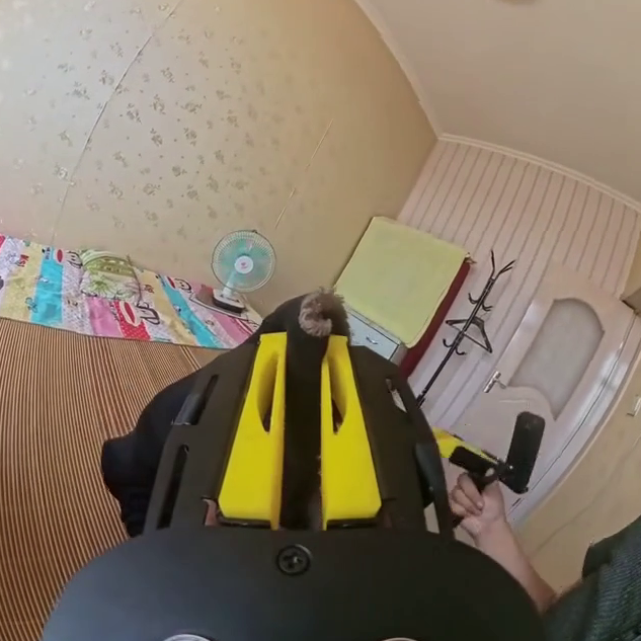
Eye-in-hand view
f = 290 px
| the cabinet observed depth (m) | 2.4 |
